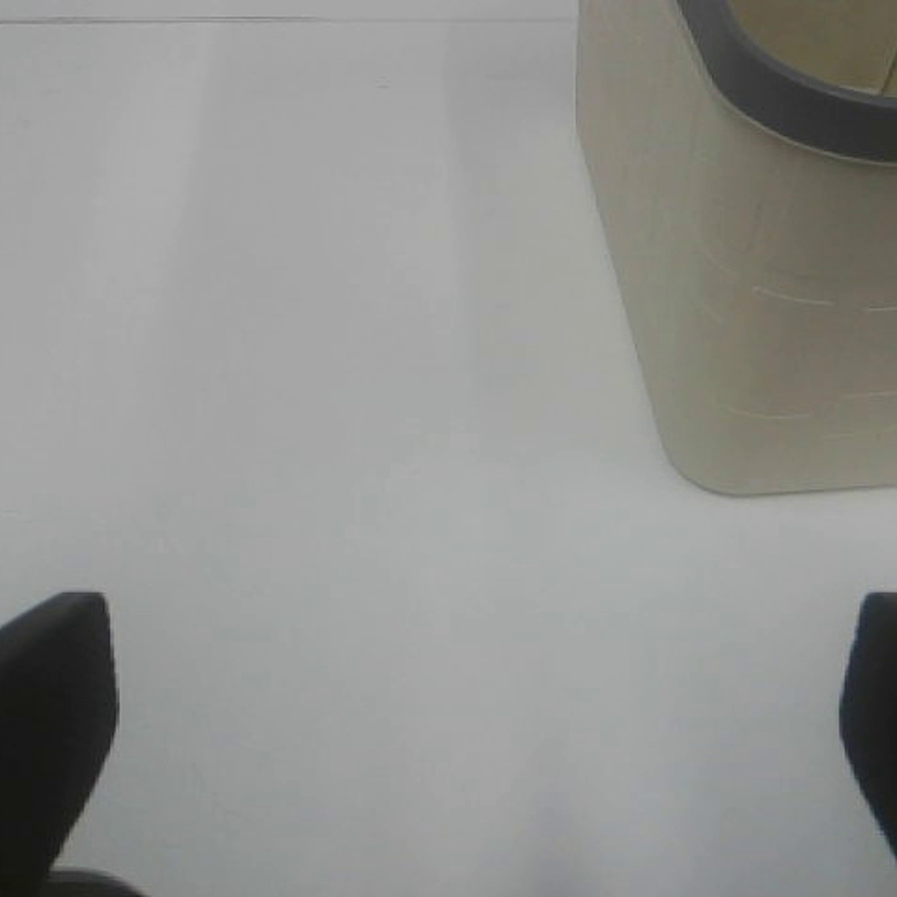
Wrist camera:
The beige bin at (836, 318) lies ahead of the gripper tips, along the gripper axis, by 20.8 centimetres.
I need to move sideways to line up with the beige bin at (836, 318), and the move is 12.6 centimetres to the right.
